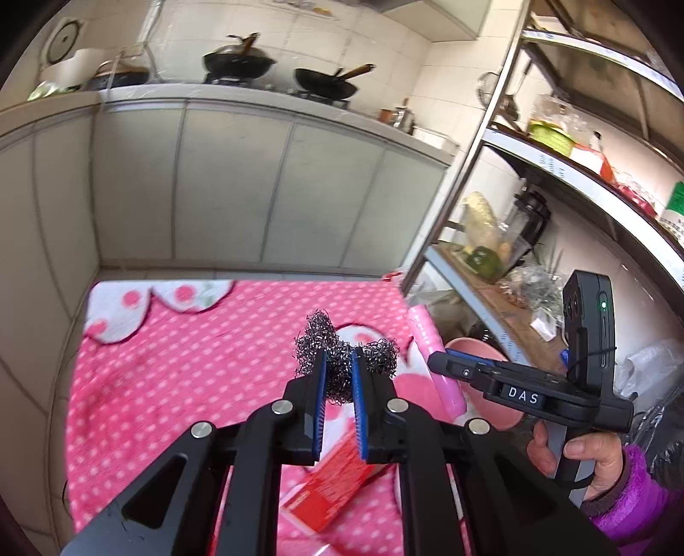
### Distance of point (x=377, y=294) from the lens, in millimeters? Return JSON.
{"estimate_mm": 471}

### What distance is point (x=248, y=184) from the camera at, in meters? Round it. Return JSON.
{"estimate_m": 0.89}

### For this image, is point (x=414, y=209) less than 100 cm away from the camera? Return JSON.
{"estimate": false}

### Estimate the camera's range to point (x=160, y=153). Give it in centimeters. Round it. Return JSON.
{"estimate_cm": 67}

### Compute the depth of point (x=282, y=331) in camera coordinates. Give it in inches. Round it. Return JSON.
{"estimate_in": 14}

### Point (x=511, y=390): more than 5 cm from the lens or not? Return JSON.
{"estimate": true}

